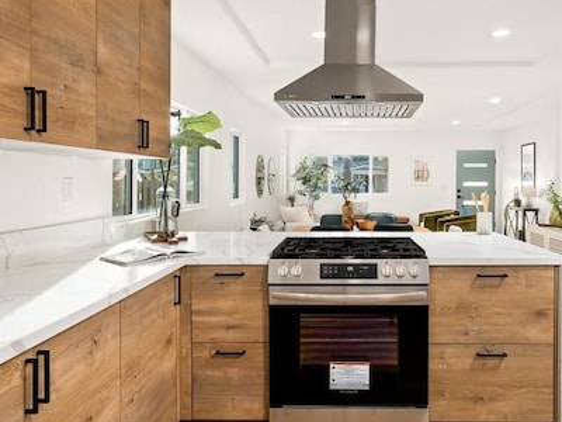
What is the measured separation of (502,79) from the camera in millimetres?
5040

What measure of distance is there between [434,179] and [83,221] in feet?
29.9

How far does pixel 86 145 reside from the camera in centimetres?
186

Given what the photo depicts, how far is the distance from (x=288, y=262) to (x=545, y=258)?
1163 mm

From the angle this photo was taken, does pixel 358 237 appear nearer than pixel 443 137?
Yes

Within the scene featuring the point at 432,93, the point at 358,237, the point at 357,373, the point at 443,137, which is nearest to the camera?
the point at 357,373

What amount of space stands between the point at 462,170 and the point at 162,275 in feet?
31.6

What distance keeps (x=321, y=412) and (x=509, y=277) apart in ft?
3.44

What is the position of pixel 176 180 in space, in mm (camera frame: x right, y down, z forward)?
(-849, -257, 4053)

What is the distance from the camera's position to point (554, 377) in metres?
2.07

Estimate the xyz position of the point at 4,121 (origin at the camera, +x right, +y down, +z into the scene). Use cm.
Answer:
(-78, -26, 146)

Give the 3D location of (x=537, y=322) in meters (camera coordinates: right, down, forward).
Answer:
(1.16, 0.51, 2.06)

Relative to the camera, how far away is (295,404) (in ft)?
7.24

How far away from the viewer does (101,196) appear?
110 inches

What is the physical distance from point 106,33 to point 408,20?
2192 mm

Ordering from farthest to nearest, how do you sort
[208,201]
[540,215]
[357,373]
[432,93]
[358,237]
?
1. [540,215]
2. [432,93]
3. [208,201]
4. [358,237]
5. [357,373]

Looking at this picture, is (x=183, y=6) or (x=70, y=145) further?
(x=183, y=6)

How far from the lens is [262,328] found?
2234 millimetres

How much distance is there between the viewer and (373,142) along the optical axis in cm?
1061

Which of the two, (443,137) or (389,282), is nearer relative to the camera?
(389,282)

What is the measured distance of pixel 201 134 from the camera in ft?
10.8

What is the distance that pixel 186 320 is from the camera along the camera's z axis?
7.48 feet

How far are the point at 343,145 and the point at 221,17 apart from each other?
7.67 metres
